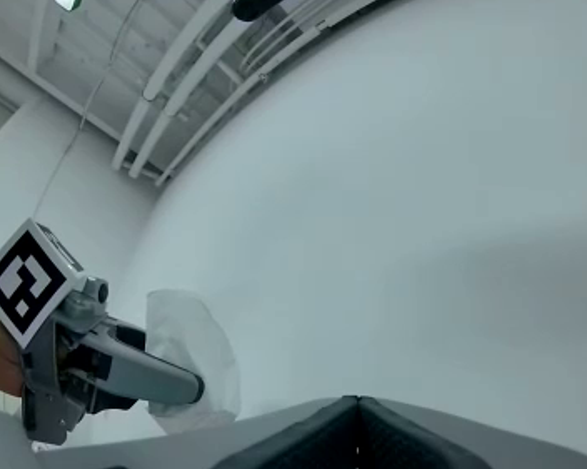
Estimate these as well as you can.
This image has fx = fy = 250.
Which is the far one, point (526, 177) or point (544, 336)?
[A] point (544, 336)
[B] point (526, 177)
B
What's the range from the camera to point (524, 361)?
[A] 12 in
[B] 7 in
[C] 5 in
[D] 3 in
C
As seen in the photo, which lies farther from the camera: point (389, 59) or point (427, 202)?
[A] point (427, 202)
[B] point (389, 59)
B
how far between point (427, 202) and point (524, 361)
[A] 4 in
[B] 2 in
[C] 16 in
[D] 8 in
D
